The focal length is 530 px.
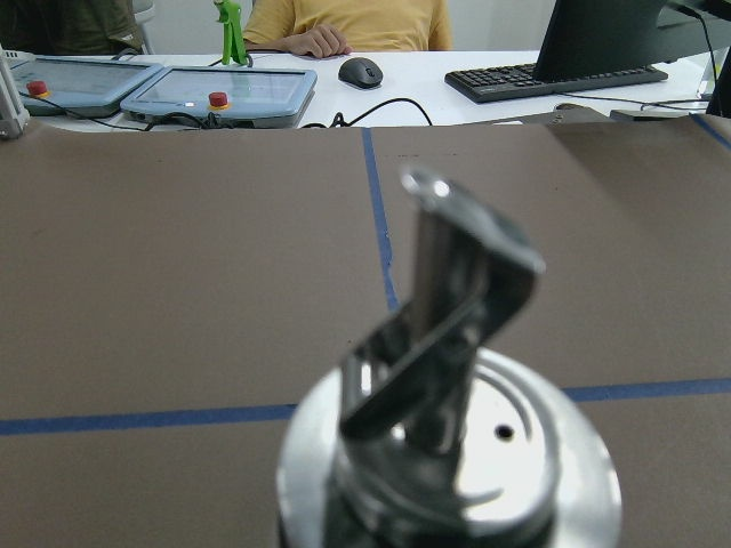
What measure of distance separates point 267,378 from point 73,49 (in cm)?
149.8

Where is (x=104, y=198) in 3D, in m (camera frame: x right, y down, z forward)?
(-0.238, -0.067, 0.479)

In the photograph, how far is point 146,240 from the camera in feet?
1.401

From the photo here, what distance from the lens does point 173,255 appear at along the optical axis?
412 millimetres

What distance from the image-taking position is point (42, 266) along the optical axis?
1.302ft

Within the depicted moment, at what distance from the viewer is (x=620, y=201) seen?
48.7 centimetres

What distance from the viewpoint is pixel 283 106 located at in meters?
0.859

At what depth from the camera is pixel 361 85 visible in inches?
40.44

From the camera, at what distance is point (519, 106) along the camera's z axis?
3.136 feet

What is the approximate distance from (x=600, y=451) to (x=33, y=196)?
49.6cm

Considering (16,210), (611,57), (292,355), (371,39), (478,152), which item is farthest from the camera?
(371,39)

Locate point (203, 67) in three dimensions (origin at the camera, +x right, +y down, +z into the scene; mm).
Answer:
(-313, -393, 1015)

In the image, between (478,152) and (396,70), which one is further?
(396,70)

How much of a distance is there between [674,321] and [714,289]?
58 mm

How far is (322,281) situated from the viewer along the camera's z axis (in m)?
0.389

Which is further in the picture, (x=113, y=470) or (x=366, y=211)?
(x=366, y=211)

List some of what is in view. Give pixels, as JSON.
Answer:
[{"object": "keyboard", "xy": [544, 88]}]

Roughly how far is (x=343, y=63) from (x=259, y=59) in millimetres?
184
